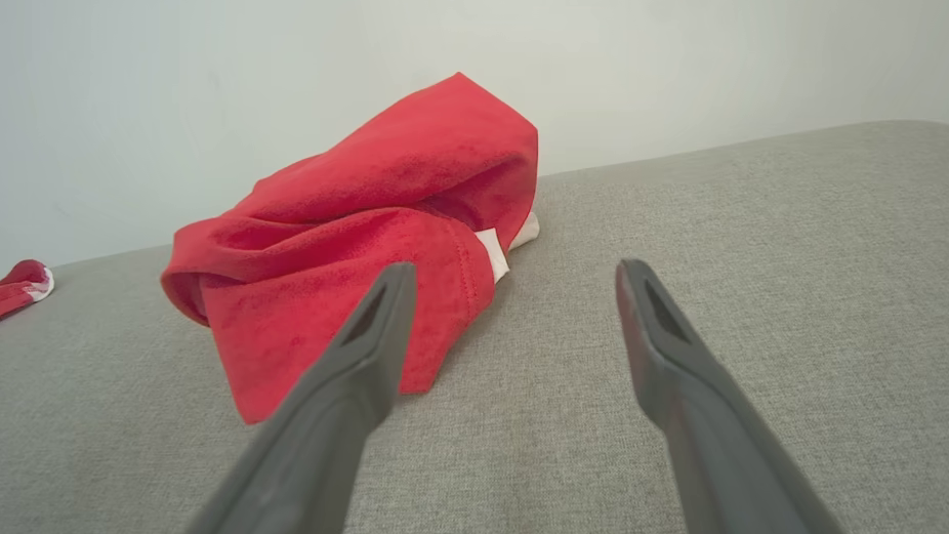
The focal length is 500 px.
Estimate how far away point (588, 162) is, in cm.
61.8
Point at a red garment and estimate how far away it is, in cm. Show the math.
Position in the image: (425, 179)
Edge pixels: (221, 355), (535, 175)
Span in the image = √((535 - 221)² + (355 - 175)²) = 362 px
Actual span ≈ 18.4 cm
Distance = focal length · actual span / span in the image = 500 · 18.4 / 362 = 25.4 cm
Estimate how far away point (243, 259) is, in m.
0.213
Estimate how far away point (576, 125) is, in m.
0.598
